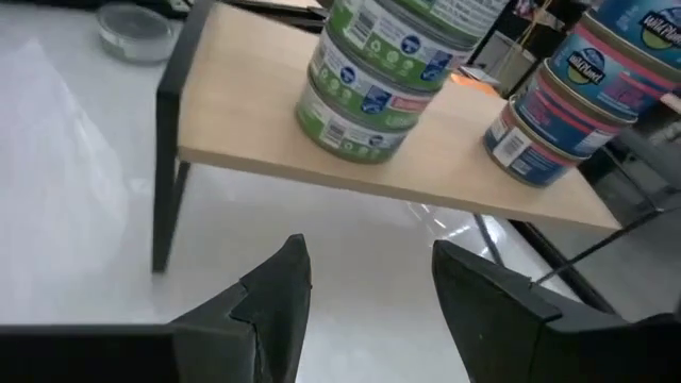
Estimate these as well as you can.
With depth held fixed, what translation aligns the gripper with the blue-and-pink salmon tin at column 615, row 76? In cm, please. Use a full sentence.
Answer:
The gripper is lined up with the blue-and-pink salmon tin at column 615, row 76 once it moves 17.7 centimeters to the right and 4.9 centimeters up.
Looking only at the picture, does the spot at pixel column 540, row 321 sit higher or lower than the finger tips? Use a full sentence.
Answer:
In the picture, the spot at pixel column 540, row 321 appears lower than the finger tips.
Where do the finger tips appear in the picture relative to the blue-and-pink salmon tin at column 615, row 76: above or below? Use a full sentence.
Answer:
The finger tips appear below the blue-and-pink salmon tin at column 615, row 76 in the picture.
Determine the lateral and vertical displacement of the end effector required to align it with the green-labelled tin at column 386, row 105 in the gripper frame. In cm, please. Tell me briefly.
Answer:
Shift 1.4 centimeters to the right and 3.2 centimeters up.
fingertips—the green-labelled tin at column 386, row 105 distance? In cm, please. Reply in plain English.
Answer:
Distance from the fingertips to the green-labelled tin at column 386, row 105: 12.0 centimeters.
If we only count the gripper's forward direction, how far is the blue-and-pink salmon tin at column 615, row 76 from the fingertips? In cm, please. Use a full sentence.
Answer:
Counting only the direction the gripper points, the blue-and-pink salmon tin at column 615, row 76 is ahead of the jaw tips by 15.6 centimeters.
